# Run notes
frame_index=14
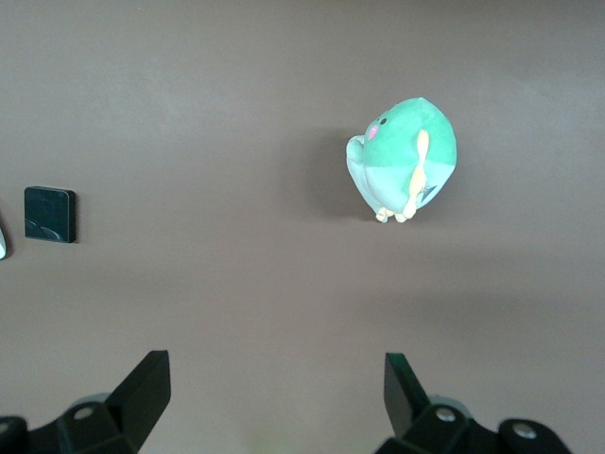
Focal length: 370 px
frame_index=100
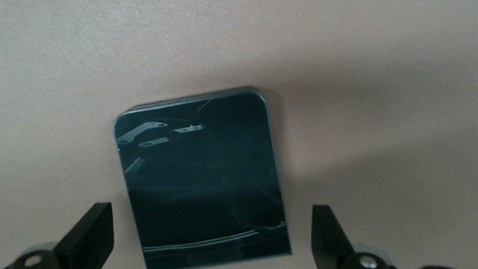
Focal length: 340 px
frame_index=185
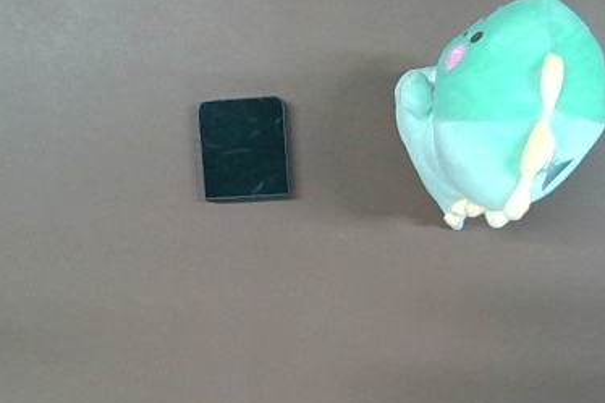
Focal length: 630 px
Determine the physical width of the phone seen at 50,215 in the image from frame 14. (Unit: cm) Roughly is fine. Just about 8 cm.
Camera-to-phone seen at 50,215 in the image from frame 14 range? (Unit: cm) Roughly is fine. I'd estimate 57 cm.
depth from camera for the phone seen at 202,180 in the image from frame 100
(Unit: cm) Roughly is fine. That's 16 cm.
